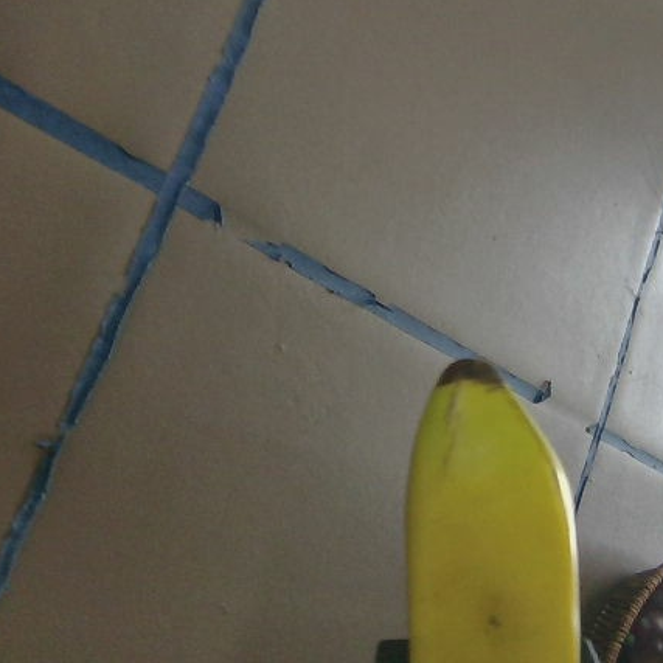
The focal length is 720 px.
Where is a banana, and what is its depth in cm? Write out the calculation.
Pixel: (489, 516)
Opposite edges: (407, 511), (572, 511)
Apparent span = 572 - 407 = 165 px
Real span ≈ 3.1 cm
Depth = focal length · real span / apparent span = 720 · 3.1 / 165 = 13.5 cm
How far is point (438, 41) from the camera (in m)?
0.403
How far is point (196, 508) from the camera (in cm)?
32.9
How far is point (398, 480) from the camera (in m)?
0.419
